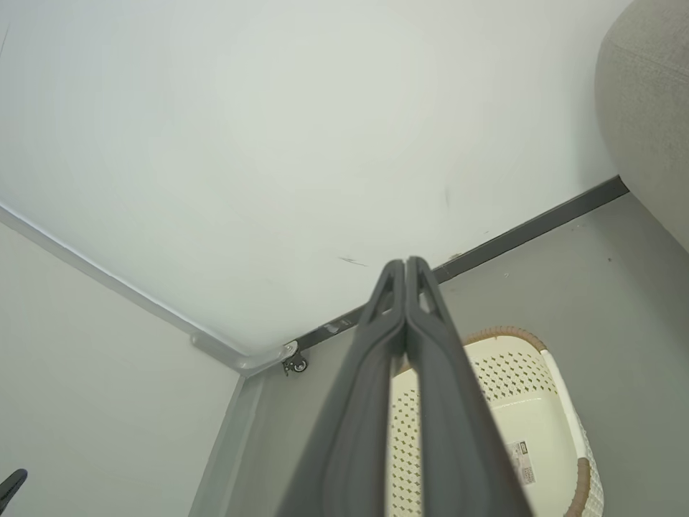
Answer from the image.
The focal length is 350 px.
What is the distance between the camera and point x=165, y=404 (metres)? Roughly is fine. Reply in plain English. -> I'd say 0.83 meters.
What's the distance to point x=185, y=265 from the camera position (metres)? Roughly is fine. Reply in plain English. -> It's about 0.83 meters away.
I want to know how far point x=14, y=237 is from the camera. I need it in metres. Roughly is fine. Reply in plain English. -> About 0.77 meters.
Under 0.7 meters from the camera, point x=592, y=276? Return a boolean. -> True
Distance of point x=13, y=233 relative to point x=166, y=292 (metres)? Roughly is fine. Reply in plain English. -> About 0.31 meters, straight-line.
depth from camera for point x=16, y=386
I need it in metres. Roughly is fine. Reply in plain English. -> Maybe 0.67 meters.
From the camera, how far is point x=166, y=292 (metres)? Roughly is fine. Reply in plain English. -> It's 0.91 meters away.
